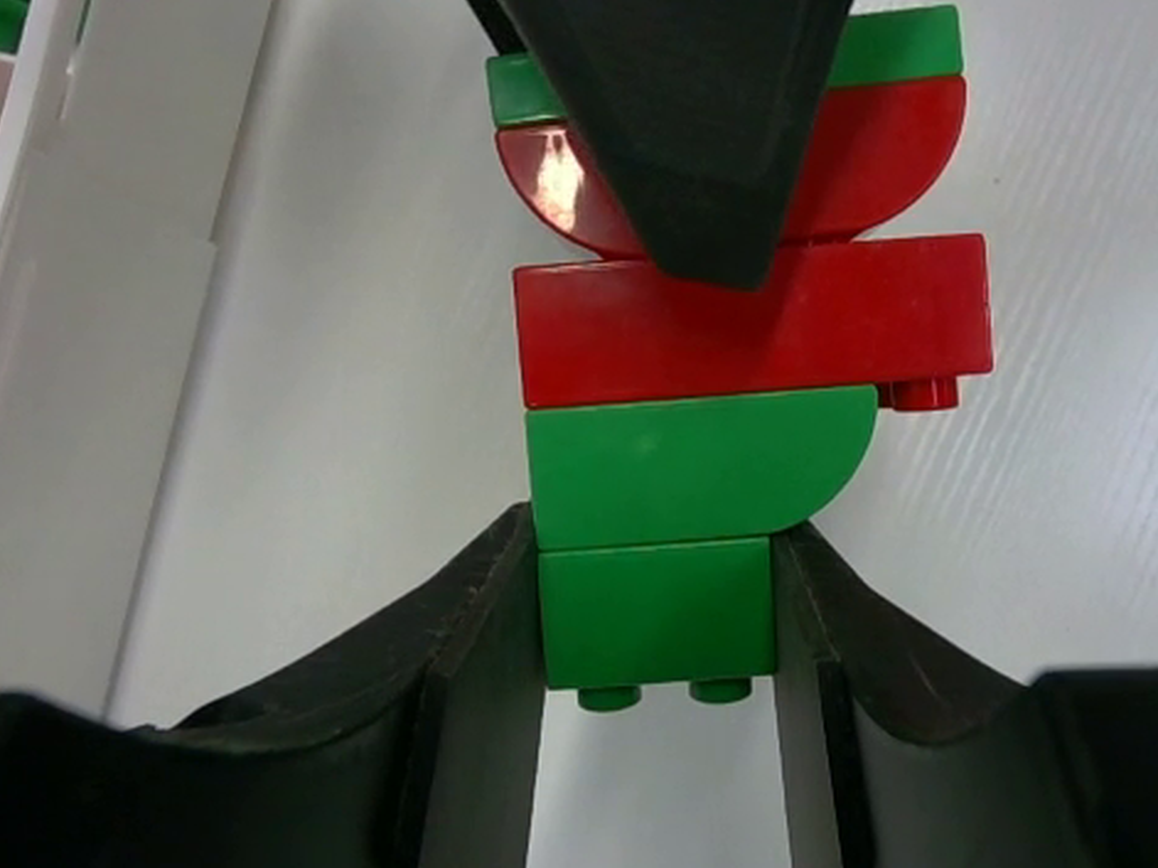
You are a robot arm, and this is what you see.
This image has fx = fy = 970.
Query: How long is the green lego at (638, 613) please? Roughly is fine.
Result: 1 inch
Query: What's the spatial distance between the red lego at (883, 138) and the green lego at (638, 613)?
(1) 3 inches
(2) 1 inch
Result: 1
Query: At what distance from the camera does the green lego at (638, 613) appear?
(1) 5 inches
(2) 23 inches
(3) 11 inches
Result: 1
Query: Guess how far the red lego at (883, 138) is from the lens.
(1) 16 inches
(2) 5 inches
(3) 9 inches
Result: 2
